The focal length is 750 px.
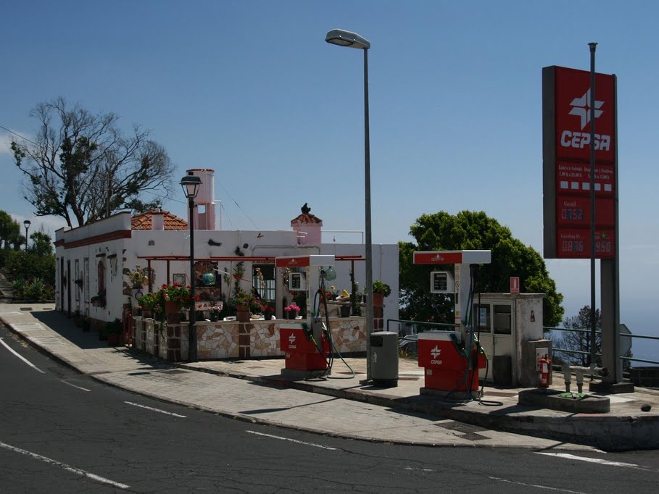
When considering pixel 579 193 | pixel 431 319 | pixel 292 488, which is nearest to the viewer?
pixel 292 488

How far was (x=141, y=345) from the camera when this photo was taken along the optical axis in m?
22.6

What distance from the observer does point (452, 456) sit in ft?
32.0

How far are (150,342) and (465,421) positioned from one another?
12185 millimetres

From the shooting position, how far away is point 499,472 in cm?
879

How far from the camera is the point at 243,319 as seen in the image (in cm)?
2033

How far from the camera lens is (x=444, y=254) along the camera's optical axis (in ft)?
43.7

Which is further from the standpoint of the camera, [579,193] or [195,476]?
[579,193]

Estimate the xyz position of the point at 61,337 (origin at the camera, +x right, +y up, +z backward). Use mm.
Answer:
(-9657, -3251, -27199)

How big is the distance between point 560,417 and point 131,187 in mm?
55780

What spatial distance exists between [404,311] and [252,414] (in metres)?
35.9

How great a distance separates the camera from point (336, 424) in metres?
11.8

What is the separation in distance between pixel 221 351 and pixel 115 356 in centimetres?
364

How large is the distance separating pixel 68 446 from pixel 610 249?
10.2 m

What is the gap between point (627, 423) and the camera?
35.6 feet

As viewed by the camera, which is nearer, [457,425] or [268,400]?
[457,425]

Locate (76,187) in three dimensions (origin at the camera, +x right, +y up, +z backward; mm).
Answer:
(-20350, 4750, -60752)

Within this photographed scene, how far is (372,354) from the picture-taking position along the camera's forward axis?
15.2 m

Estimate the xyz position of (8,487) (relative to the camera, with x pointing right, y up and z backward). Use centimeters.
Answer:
(-320, -241, -754)

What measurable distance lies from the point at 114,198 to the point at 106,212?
1.96 m

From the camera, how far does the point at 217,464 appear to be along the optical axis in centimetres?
882

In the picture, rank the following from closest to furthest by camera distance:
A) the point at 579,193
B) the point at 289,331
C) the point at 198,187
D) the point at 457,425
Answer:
1. the point at 457,425
2. the point at 579,193
3. the point at 289,331
4. the point at 198,187

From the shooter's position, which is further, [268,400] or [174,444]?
[268,400]
